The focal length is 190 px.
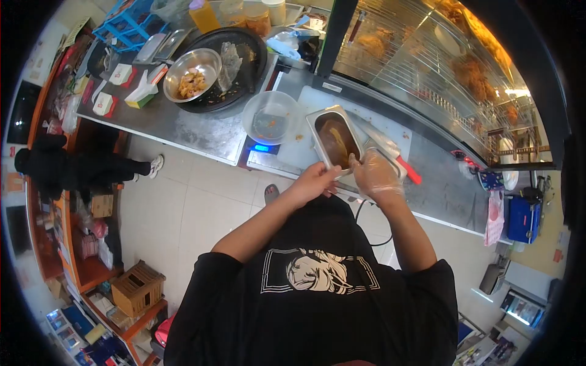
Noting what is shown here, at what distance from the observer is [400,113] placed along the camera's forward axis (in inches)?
23.18

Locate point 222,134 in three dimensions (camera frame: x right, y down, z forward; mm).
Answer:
(-224, -161, 599)

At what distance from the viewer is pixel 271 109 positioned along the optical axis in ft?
1.898

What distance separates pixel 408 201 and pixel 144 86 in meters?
1.128

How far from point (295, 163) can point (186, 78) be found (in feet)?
1.665

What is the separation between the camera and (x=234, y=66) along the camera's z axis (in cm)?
48.9

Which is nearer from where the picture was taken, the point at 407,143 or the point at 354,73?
the point at 354,73

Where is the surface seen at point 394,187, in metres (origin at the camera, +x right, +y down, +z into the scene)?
(0.212, 0.011, 0.338)

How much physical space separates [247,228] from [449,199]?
31.19 inches

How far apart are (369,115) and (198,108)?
1.930 ft

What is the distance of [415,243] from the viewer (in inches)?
11.87

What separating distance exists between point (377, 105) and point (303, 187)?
0.442 meters

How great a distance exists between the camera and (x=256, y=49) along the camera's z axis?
0.529 metres

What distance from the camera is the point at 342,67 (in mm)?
470

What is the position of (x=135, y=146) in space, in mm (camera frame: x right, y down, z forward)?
(-1430, -326, 1310)

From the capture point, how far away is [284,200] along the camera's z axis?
1.326 ft

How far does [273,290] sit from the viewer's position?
0.673ft

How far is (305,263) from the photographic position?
256mm

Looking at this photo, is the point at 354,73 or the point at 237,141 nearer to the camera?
the point at 354,73

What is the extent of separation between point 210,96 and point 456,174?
102.2cm
